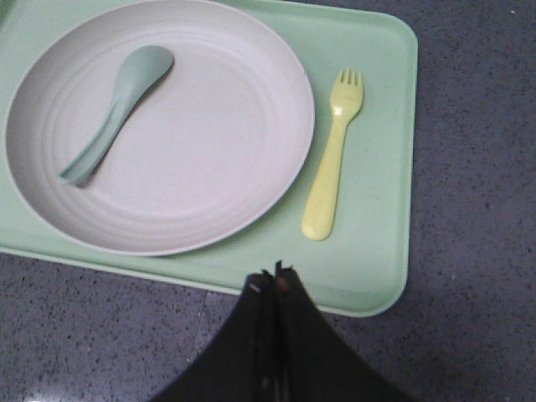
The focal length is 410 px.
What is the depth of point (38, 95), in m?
0.327
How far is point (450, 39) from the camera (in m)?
0.378
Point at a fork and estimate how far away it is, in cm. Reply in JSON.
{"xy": [347, 92], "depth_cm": 34.1}
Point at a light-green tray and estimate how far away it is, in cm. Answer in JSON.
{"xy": [353, 272], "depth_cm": 28.4}
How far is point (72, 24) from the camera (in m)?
0.387
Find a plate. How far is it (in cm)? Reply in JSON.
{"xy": [213, 148], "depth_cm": 32.5}
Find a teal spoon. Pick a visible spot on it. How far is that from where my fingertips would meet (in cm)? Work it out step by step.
Where the fingertips would meet: pixel (275, 304), depth ≈ 11.7 cm
Teal spoon: pixel (147, 63), depth ≈ 34.1 cm
Forward = object depth − fingertip depth = 34.1 − 11.7 = 22.4 cm
Right of the fingertips ≈ -10.0 cm
Down from the fingertips ≈ -13.7 cm
Distance = √(forward² + right² + down²) = √(22.4² + (-10.0)² + (-13.7)²) = 28.1 cm
